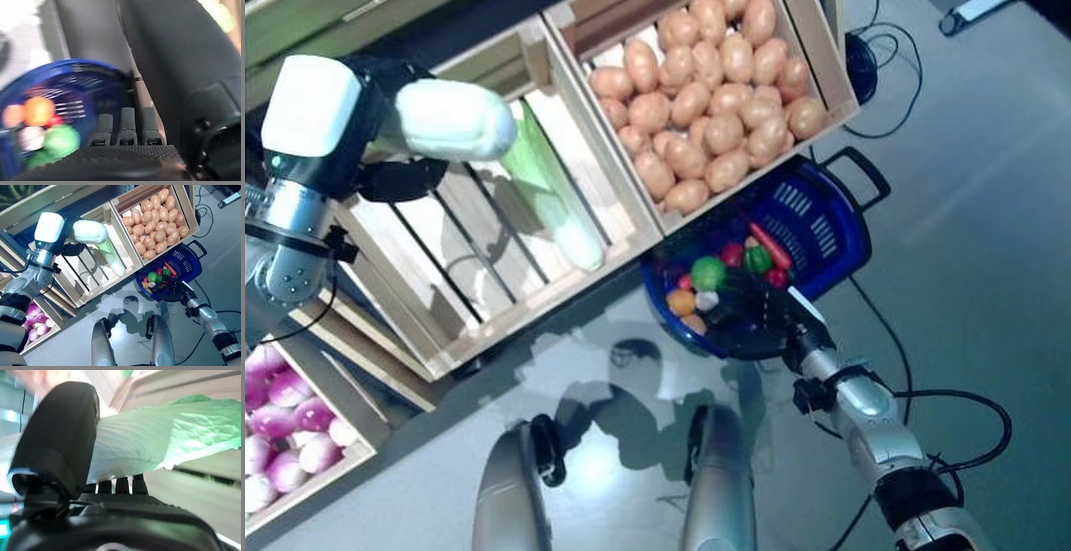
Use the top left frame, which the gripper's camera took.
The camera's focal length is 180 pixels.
Input: Does the spot at [153, 29] lie farther from the camera than the spot at [109, 29]?
Output: no
Input: Let me check the distance from the spot at [182, 75] to the spot at [109, 29]. Measure in centimetres. Roughly is fine. Digits only.
Output: 45
Input: Looking at this photo, is the spot at [177, 95] or the spot at [127, 103] farther from where the picture was taken?
Output: spot at [127, 103]
Input: Estimate the camera's range to the spot at [136, 87]. Measure in centimetres. Roughly is fine. Digits only.
Output: 42
Input: What depth does the camera see the spot at [171, 26] at? Measure in centimetres. Roughly is fine. Digits only.
Output: 7
Input: camera to the spot at [182, 75] distance pls
Measure in centimetres. Roughly is fine. Digits only.
Output: 6
